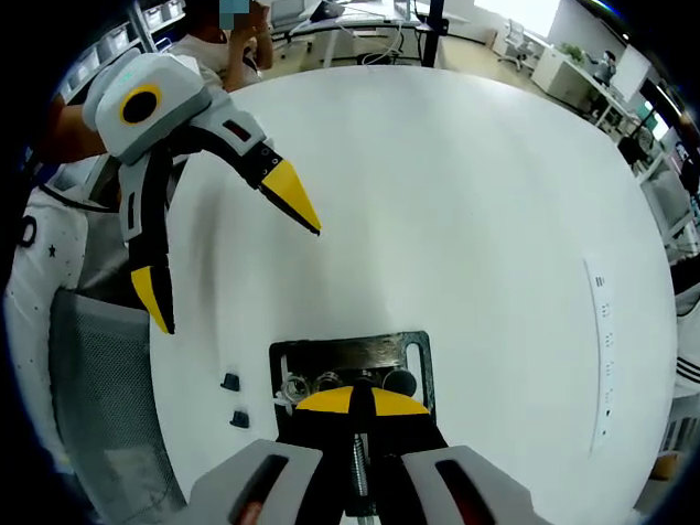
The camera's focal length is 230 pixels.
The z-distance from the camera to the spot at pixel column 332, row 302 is 20.3 centimetres.
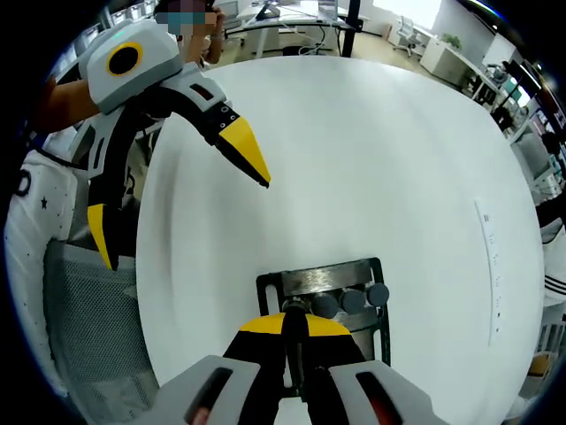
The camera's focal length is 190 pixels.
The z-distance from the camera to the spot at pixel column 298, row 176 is 23.0 centimetres.
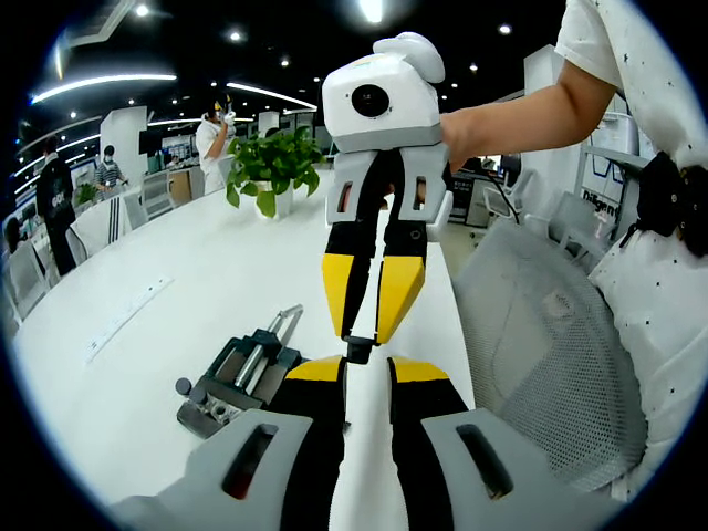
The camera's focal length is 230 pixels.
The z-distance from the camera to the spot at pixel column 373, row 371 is 26.0 centimetres.
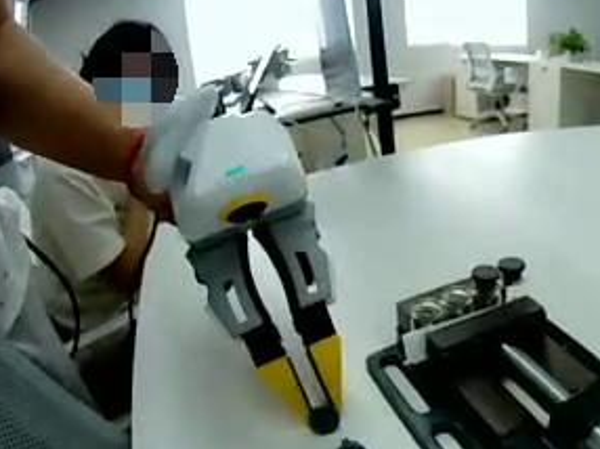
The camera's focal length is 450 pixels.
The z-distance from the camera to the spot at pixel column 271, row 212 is 26.2 centimetres.
